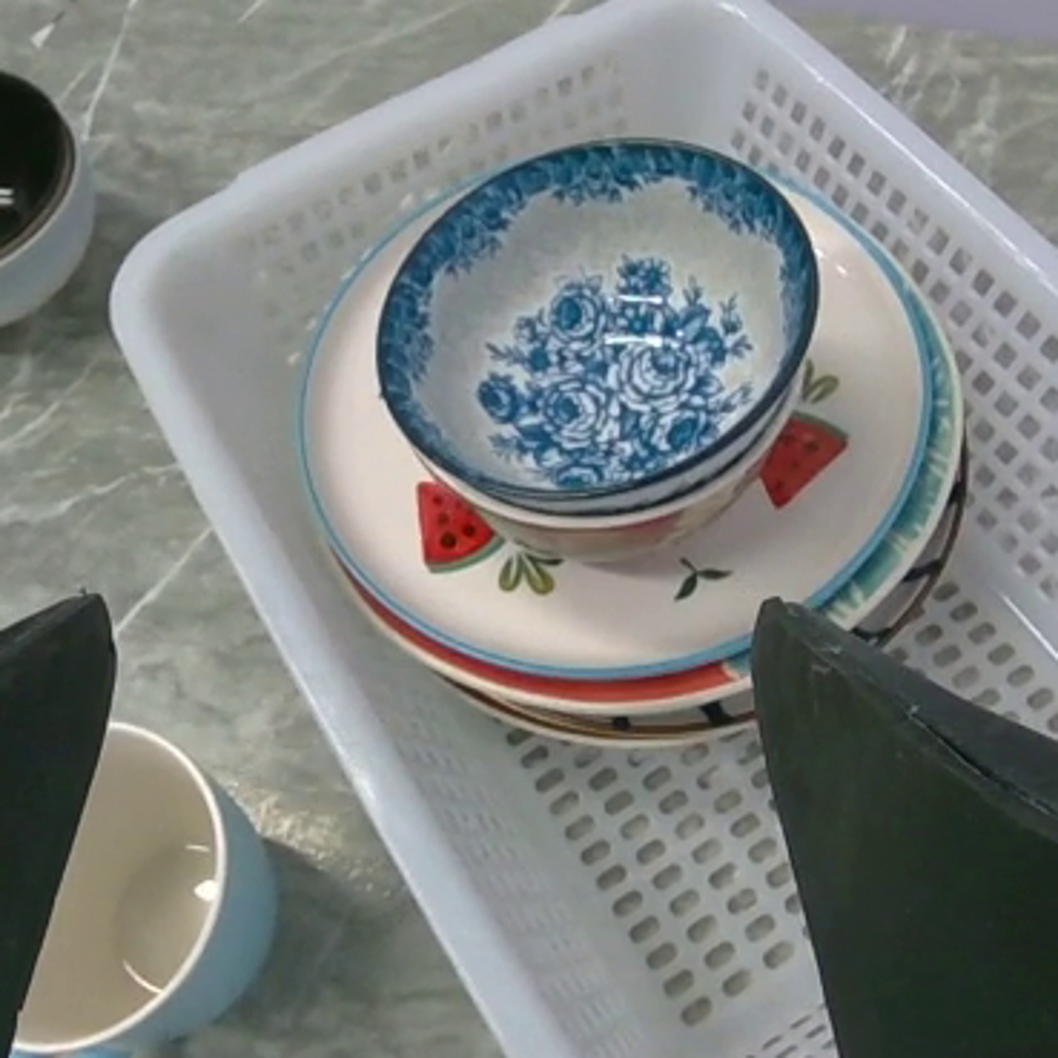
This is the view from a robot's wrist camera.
Input: Ignore everything else; how wide is the blue floral bowl? Measure in millimetres. No need to be exact. Reply in plain English.
Output: My estimate is 118 millimetres.
Input: From this vantage point, how far off is the blue floral bowl? Measure in millimetres. No need to be exact. Reply in plain English.
Output: The depth is 350 millimetres.
